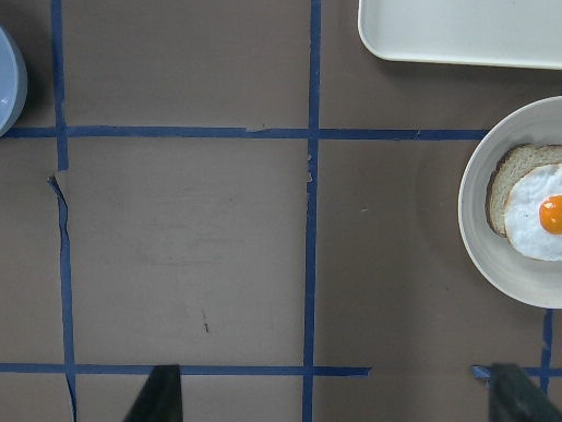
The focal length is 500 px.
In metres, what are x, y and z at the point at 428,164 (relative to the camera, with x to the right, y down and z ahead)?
(0.144, -0.046, 0.487)

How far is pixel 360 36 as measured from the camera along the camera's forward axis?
18.50 inches

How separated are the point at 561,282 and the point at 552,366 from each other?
93 mm

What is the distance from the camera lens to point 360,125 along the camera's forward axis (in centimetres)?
48.4

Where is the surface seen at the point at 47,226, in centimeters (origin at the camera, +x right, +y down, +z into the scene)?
(-23.1, 1.5, 50.7)

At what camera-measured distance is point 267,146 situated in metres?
0.49

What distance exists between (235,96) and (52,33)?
182 mm

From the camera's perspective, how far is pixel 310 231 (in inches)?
19.72

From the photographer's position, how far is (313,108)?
1.583 feet

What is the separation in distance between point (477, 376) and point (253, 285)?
0.811ft

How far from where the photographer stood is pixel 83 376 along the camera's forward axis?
53.0 centimetres

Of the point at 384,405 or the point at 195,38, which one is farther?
the point at 384,405

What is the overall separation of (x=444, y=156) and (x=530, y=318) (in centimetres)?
18.9

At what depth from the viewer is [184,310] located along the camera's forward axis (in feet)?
1.69

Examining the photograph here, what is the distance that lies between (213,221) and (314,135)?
0.430ft

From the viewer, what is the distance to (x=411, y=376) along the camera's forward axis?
520mm

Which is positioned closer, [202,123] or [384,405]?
[202,123]

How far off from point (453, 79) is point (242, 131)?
0.21 m

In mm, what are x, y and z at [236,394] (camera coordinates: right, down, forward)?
(-46, 189, 528)

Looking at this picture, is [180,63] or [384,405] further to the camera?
[384,405]

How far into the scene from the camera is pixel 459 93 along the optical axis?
0.48m
